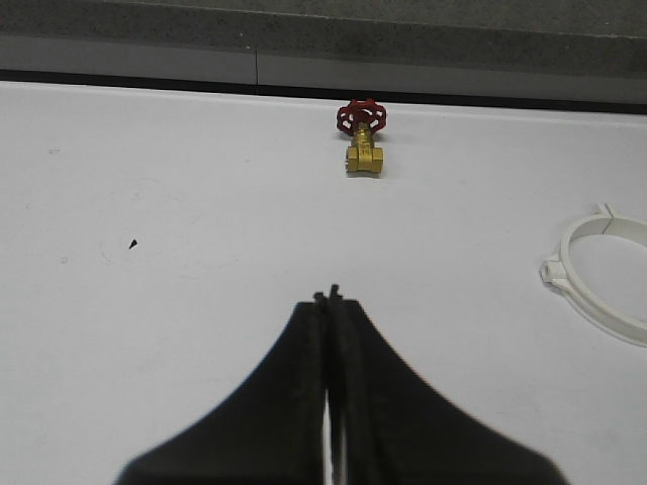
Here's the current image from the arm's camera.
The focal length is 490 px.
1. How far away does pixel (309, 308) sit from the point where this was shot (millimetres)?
121 mm.
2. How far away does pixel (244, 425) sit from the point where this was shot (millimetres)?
69 mm.
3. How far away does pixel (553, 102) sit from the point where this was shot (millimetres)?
597 mm.
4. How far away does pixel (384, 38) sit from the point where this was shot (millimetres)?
524 mm.
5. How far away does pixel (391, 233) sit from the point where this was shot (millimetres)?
440 mm.
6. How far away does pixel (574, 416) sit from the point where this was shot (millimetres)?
334 mm.
